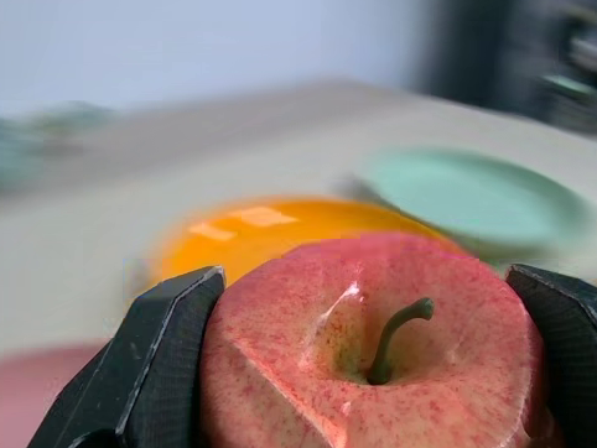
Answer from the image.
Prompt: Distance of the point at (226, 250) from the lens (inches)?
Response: 12.5 inches

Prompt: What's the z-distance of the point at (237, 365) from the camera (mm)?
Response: 71 millimetres

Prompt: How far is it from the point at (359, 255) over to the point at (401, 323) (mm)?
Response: 17 millimetres

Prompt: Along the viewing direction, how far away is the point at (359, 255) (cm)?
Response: 9.7 centimetres

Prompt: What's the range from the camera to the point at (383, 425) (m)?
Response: 0.062 metres

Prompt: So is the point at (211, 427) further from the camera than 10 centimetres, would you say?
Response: no

